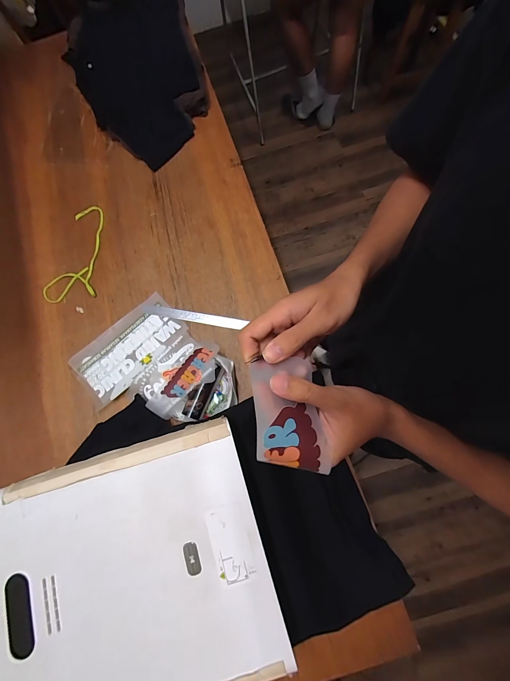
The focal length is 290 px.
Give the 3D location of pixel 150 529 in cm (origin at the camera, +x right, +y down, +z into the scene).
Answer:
(-18.2, 32.9, 51.5)

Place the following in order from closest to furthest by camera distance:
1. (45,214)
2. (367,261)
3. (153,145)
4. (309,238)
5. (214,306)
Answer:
(367,261), (214,306), (45,214), (153,145), (309,238)

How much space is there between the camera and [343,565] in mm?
604

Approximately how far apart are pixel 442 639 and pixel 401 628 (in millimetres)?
1013

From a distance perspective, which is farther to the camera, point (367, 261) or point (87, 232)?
point (87, 232)

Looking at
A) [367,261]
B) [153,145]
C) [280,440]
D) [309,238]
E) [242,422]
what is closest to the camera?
[280,440]

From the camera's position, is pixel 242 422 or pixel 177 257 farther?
pixel 177 257

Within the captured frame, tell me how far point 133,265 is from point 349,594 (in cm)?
91.5

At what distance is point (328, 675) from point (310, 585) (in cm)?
18.3

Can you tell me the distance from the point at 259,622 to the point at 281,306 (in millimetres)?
527

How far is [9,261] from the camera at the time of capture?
2.892 feet

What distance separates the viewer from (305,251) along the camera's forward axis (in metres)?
1.674

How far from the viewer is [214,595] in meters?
0.485

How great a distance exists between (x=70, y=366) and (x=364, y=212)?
65.79 inches

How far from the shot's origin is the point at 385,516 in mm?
1325

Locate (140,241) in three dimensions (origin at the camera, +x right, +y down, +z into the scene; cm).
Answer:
(-32.4, -27.8, 83.2)

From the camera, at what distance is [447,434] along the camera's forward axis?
1.001 ft

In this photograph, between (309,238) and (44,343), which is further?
(309,238)

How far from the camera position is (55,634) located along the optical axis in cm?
48.5

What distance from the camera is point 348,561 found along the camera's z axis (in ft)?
1.992

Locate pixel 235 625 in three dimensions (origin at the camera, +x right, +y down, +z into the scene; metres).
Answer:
(-0.032, 0.456, 0.473)

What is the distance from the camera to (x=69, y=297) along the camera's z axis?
80.7 centimetres

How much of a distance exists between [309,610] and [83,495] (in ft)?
1.563
